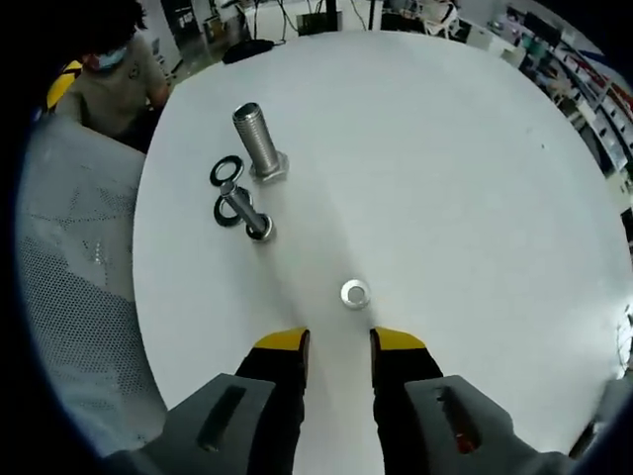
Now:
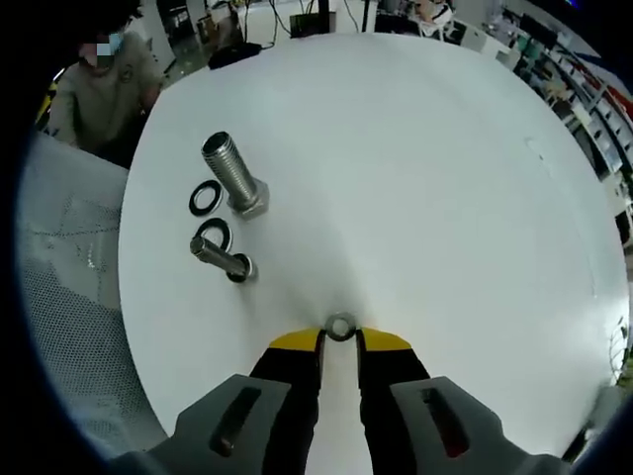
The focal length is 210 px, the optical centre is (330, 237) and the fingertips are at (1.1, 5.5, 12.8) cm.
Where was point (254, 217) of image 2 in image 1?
[274, 184]
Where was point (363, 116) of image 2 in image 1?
[373, 104]
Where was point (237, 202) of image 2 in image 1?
[259, 170]
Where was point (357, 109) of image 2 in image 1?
[367, 98]
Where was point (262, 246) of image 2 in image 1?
[280, 210]
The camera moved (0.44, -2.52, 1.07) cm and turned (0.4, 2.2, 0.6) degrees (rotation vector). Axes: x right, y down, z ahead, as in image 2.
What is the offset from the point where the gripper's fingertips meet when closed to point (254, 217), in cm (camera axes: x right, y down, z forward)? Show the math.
Same point in image 1: (274, 184)
Lens distortion: small
Without the rotation = (274, 184) rotated by (-0.4, -2.2, -0.6) degrees = (265, 186)
Disparity in y = 186 - 217 = -31 px
Pixels from centre = 186 - 237 = -51 px
Depth = (focal length * move down - pixels from centre * move ahead) / disparity = (210 * (-2.52) - (-51) * 1.07) / (-31) = (-529.2 - (-54.57)) / (-31) = -474.63 / (-31) = 15.3 cm
Right of the camera ≈ -5.8 cm
Down from the camera ≈ -1.6 cm
From the fingertips = (right, down, depth) - fingertips = (-5.8, -1.6, 15.3) - (1.1, 5.5, 12.8) = (-6.9, -7.1, 2.5) cm
Is that point where the fingertips would close? no
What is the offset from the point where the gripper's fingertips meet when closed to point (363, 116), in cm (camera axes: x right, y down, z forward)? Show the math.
Same point in image 1: (373, 104)
Lens distortion: too large to triangulate
Estimated depth ≈ 18.7 cm
Right of the camera ≈ 3.4 cm
Down from the camera ≈ -12.5 cm
From the fingertips = (right, down, depth) - fingertips = (3.4, -12.5, 18.7) - (1.1, 5.5, 12.8) = (2.3, -18.0, 5.9) cm
Is that point where the fingertips would close? no
